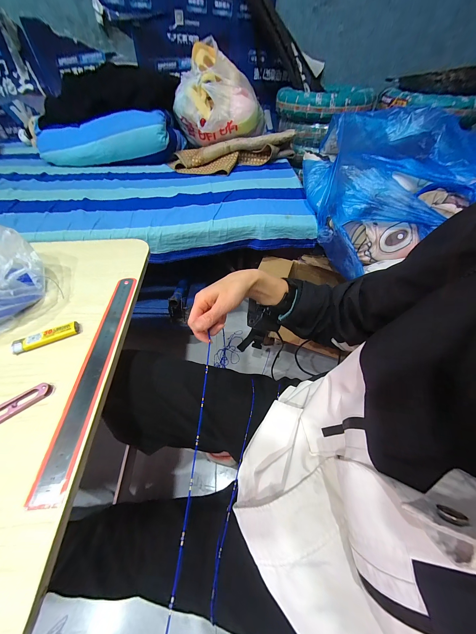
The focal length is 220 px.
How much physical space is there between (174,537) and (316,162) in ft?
3.166

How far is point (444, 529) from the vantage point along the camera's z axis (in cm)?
9.0

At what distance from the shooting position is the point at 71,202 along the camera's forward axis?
0.671m

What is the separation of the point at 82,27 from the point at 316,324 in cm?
146.1

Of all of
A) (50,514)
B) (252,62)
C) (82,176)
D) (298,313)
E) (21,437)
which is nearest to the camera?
(50,514)

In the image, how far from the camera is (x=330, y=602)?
25.2 cm

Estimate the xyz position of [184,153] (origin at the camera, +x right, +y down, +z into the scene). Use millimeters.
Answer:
(-219, -664, 883)

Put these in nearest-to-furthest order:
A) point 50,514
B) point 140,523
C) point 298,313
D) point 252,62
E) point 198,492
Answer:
point 50,514
point 298,313
point 140,523
point 198,492
point 252,62

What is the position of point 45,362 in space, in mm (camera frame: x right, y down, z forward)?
(-267, 63, 301)

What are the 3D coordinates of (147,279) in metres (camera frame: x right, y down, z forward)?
(-0.351, -0.145, 0.846)

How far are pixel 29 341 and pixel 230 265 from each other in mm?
557

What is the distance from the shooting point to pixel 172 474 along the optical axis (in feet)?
2.051

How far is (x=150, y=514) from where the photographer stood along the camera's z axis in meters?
0.442

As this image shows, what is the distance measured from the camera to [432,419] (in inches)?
6.52

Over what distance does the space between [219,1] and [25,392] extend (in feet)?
4.848

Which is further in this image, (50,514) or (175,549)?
(175,549)

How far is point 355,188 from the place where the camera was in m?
0.559

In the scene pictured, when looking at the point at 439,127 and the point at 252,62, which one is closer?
the point at 439,127

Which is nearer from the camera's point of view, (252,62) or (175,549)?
(175,549)

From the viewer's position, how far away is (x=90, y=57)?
3.085ft

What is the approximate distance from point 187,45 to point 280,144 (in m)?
0.581

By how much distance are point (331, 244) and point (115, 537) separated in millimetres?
782

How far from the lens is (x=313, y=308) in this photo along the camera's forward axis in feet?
1.205
